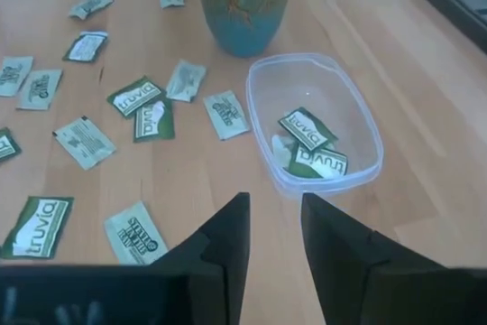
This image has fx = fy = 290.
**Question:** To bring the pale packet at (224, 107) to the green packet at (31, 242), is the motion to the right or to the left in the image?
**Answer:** Left

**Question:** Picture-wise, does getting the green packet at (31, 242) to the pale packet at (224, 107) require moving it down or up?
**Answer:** Up

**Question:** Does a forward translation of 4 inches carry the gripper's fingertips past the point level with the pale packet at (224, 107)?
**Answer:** No

